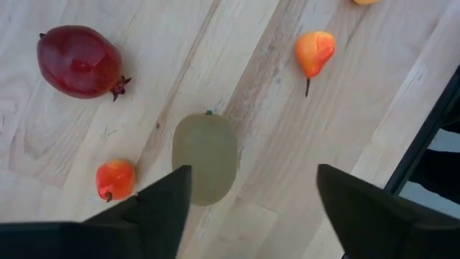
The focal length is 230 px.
- From the camera's view, which side of the oval brown-green fruit at pixel x=203, y=156 should I push, right or left, to slide it toward the tiny orange-red fruit at pixel x=115, y=179?
A) right
B) left
- A
- If this photo were flipped vertically, top to bottom, would the oval brown-green fruit at pixel x=203, y=156 be on the left or right side of the dark red ball?
A) right
B) left
- A
- Scanning this photo from top to bottom, which do you reach first, the oval brown-green fruit at pixel x=203, y=156 or the dark red ball?
A) the dark red ball
B) the oval brown-green fruit
- A
- Would moving the gripper right in the camera's view bring it closer to the dark red ball?
A) no
B) yes
- A
- In a Cartesian frame with y pointing up over the image, would subtracting the y of the tiny orange-red fruit at pixel x=115, y=179 from the y of the dark red ball give a negative or positive number?
A) positive
B) negative
- A
